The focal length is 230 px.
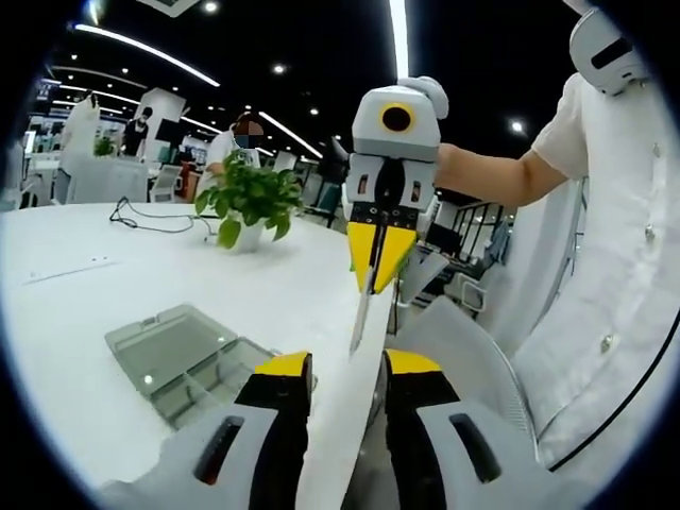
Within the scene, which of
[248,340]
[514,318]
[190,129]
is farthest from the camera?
[190,129]

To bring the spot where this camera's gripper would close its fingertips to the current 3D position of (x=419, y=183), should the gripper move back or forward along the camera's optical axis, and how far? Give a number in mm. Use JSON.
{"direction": "forward", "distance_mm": 57}

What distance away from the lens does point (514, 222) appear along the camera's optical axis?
2311 mm

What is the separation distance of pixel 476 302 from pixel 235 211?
244.4cm

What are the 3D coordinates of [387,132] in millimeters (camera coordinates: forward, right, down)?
(163, 35, -100)

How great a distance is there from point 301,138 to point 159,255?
5.235 meters

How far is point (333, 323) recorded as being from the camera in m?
0.457

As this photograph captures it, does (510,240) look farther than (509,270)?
Yes

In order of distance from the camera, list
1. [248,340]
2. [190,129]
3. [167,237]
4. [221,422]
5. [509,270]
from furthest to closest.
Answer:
[190,129] → [509,270] → [167,237] → [248,340] → [221,422]

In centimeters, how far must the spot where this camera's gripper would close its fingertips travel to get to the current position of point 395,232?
8.5

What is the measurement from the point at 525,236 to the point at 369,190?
2692 millimetres

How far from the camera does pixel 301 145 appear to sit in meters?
4.959

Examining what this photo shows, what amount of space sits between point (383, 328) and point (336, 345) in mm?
161

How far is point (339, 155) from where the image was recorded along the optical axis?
79.19 inches

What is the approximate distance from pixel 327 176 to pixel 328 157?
0.628 feet

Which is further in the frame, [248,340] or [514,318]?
[514,318]

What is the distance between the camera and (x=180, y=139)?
8.324ft

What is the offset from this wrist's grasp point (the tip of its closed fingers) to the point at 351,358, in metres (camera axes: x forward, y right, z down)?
(0.242, 0.007, 0.123)

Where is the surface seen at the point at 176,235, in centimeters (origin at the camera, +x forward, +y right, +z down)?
(57.1, -54.1, -5.9)

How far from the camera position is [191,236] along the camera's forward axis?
613 mm

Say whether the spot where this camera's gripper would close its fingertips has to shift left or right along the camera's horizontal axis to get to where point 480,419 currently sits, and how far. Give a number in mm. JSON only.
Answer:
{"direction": "right", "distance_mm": 41}

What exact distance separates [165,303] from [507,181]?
61.0 centimetres

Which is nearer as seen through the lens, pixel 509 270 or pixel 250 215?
pixel 250 215

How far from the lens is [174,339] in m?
0.212

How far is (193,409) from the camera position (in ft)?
0.499

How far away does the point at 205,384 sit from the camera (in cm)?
18.5

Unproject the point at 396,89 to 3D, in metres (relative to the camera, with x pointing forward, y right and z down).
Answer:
(0.145, 0.043, -0.135)
